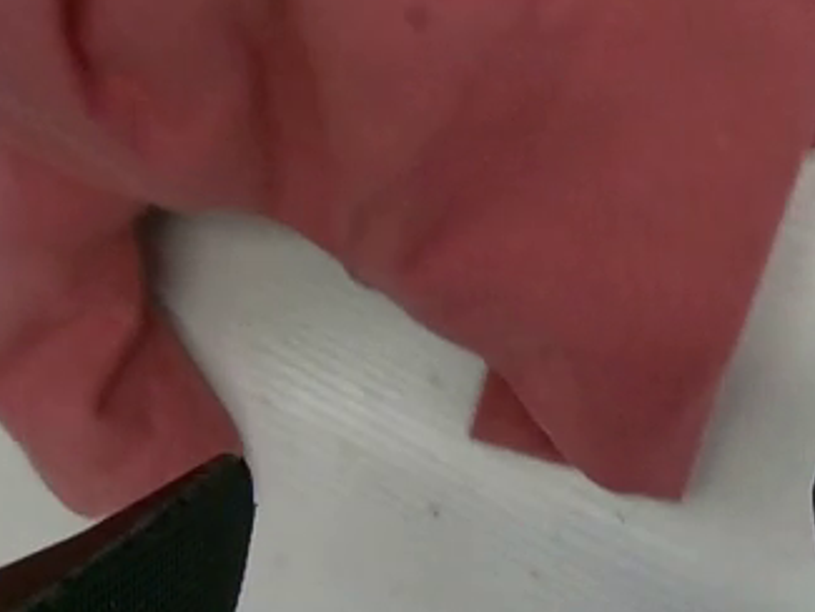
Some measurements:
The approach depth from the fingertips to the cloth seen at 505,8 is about 9.6 centimetres.
